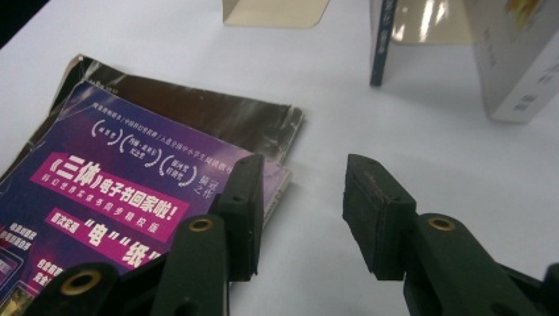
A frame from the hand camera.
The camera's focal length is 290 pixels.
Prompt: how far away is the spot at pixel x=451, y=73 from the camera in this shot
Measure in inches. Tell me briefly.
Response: It's 6.5 inches away.

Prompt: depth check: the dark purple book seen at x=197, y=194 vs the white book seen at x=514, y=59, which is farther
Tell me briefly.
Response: The dark purple book is further away.

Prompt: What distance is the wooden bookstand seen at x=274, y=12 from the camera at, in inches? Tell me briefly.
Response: Depth: 9.3 inches.

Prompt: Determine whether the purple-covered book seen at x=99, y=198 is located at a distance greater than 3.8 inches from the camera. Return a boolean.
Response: True

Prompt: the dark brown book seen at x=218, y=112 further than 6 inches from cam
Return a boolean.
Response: True

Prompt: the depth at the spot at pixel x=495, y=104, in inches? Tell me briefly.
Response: It's roughly 5.5 inches from the lens.

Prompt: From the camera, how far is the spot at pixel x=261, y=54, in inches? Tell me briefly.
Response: About 8.6 inches.

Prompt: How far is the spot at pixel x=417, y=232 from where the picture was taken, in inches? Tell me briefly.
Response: The depth is 2.6 inches.

